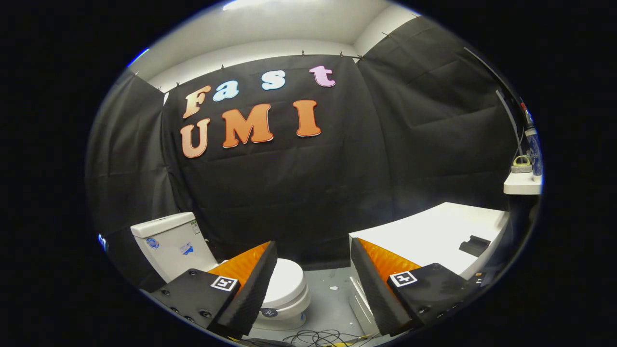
In this picture, how far from the camera is pixel (323, 177)? [cm] Leave out the unit.
Answer: 121.2
Depth estimate for pixel (373, 163), please. [cm] Leave out the unit.
Answer: 121.6
Estimate the distance between the camera and pixel (286, 159). [cm] Leave out the unit.
Answer: 117.2
Depth of pixel (274, 195) from the viewer? [cm] Leave out the unit.
Answer: 119.5
What depth would a depth sensor at the camera report for pixel (201, 151)? [cm] Leave out the unit.
Answer: 107.7
Say the depth of pixel (324, 240). [cm] Leave out the unit.
Answer: 128.5
